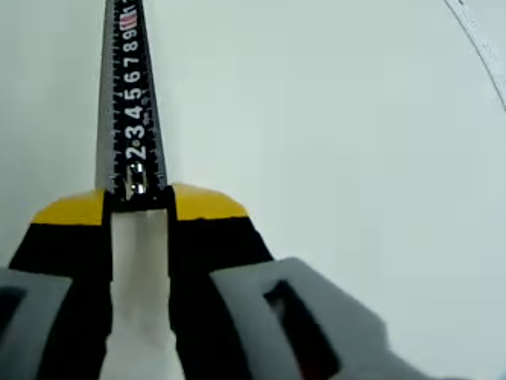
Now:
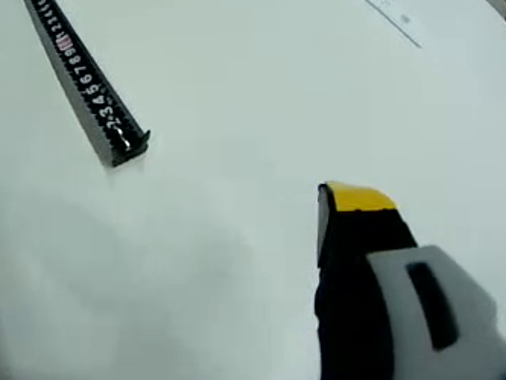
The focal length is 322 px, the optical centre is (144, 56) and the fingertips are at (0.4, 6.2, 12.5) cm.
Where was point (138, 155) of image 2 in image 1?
[141, 211]
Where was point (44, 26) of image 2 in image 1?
out of view
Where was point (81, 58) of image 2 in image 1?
[138, 46]
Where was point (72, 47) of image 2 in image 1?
[134, 29]
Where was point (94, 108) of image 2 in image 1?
[122, 122]
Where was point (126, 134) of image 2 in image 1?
[145, 176]
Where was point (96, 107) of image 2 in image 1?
[125, 120]
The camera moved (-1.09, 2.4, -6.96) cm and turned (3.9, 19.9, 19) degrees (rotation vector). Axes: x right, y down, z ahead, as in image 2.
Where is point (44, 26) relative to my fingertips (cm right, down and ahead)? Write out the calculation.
Same point in image 1: out of view, so can't triangulate
Depth by eye ~ 25.0 cm
Right of the camera ~ -8.1 cm
Down from the camera ~ -2.4 cm
From the fingertips = (right, down, depth) - fingertips = (-8.1, -2.4, 25.0) - (0.4, 6.2, 12.5) = (-8.5, -8.6, 12.5) cm
Would the fingertips close on that exact spot? no
